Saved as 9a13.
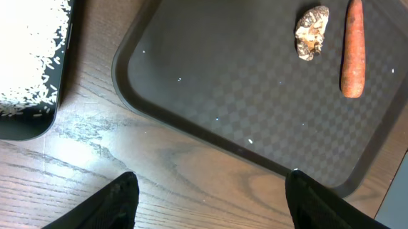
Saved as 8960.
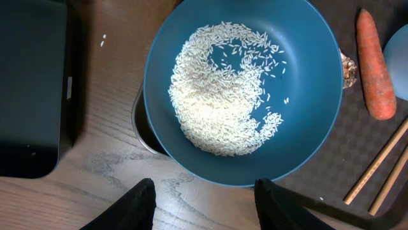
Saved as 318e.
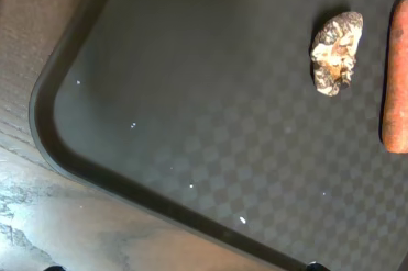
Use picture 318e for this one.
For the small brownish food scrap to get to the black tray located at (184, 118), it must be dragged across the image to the left.
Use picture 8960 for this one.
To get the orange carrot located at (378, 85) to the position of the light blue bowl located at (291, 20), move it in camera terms 117 mm to the left, 64 mm up and 29 mm back.
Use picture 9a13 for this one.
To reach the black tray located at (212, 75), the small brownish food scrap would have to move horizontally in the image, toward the left.
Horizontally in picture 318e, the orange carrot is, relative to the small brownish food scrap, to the right.
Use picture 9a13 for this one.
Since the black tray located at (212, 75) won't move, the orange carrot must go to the left in the image to meet it.
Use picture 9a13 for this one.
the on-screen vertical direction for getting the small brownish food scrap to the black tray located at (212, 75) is down
